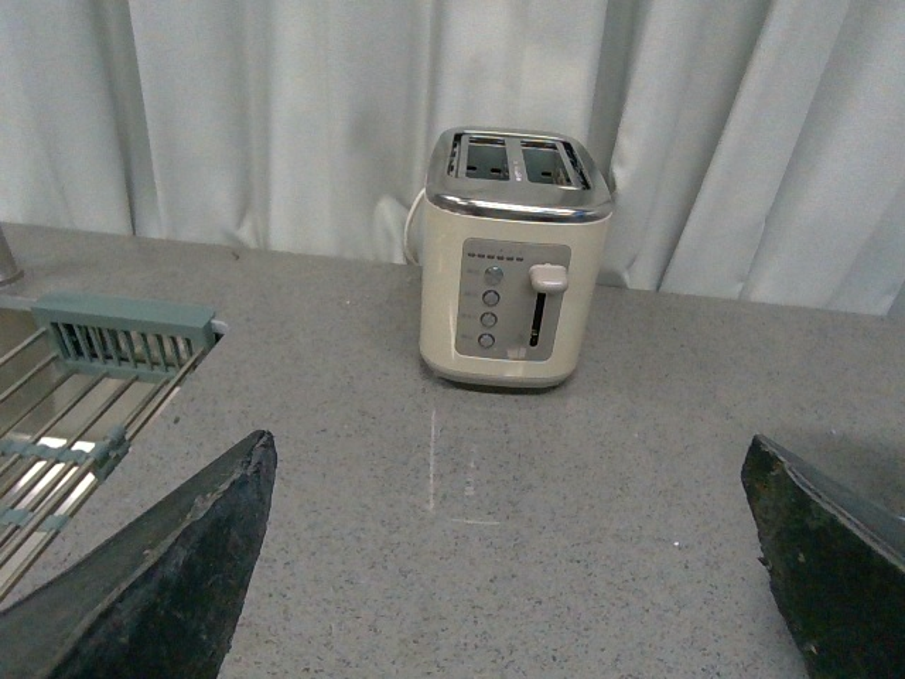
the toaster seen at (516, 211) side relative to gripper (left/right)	Right
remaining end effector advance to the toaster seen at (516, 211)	33.5 cm
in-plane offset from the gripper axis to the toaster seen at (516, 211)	Right 3.8 cm, down 5.5 cm
